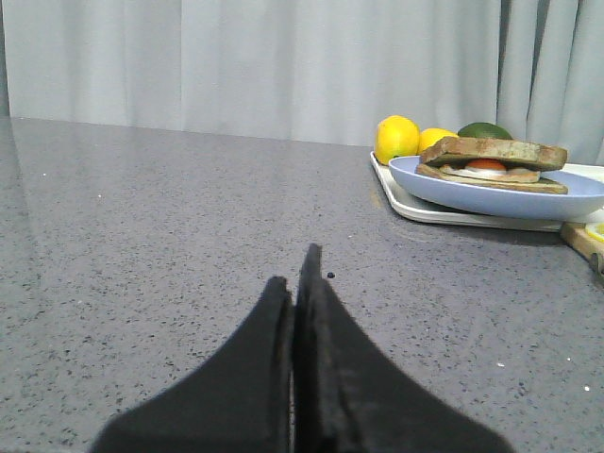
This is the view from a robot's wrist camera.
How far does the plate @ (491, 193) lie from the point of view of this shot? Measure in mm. About 411 mm.
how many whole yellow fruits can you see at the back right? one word Two
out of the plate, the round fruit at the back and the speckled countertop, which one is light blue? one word Plate
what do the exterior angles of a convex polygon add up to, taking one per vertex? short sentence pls They add up to 360 degrees.
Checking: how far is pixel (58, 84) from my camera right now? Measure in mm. About 757 mm.
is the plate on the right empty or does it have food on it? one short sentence It has food on it, which looks like a sandwich.
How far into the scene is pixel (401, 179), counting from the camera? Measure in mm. About 473 mm.
